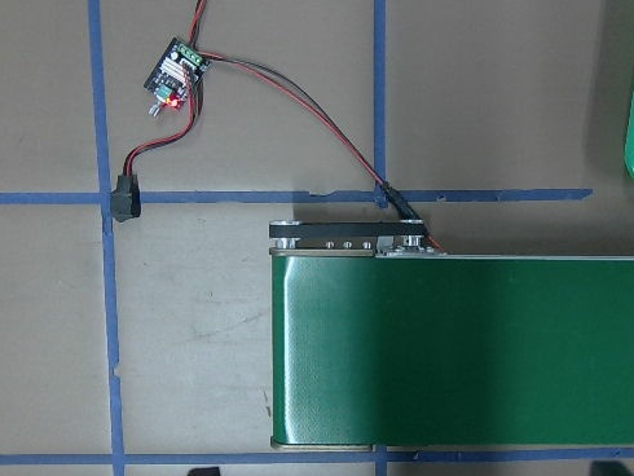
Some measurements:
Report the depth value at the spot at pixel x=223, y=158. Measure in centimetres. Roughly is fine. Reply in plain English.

About 53cm.

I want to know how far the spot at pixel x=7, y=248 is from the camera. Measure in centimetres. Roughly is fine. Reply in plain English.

54cm, roughly.

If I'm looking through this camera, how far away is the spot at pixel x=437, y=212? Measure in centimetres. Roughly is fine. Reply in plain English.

Estimated at 52cm.

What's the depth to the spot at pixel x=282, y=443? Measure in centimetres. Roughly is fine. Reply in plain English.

About 47cm from the camera.

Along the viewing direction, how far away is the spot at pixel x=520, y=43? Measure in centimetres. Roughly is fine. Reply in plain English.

About 51cm.

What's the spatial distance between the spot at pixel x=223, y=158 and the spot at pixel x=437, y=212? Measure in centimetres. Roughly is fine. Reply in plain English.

approx 19cm

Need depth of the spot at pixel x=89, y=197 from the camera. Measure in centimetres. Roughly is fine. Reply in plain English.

It's 54cm away.

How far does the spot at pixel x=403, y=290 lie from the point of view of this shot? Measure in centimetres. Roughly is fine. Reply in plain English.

It's 45cm away.

